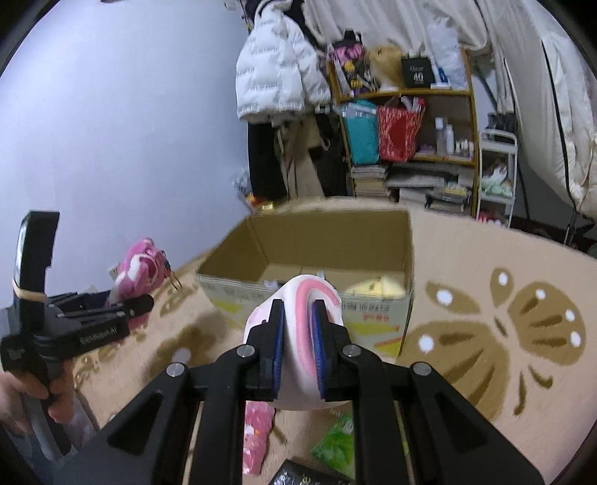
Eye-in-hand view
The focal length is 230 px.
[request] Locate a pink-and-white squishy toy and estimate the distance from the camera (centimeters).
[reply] (x=300, y=329), 10.6 centimeters
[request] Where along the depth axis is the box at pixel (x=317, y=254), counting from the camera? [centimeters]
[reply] Around 35.9 centimeters.
